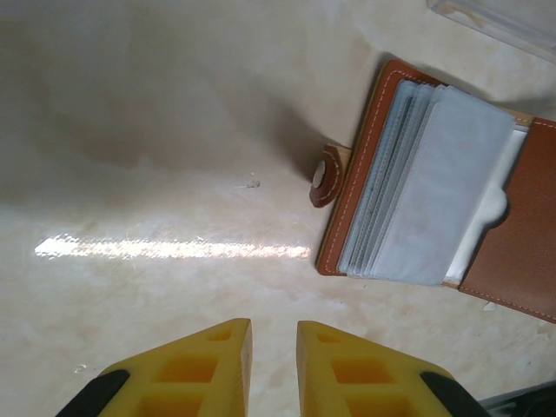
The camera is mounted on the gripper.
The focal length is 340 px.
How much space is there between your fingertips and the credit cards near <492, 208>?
16.0 centimeters.
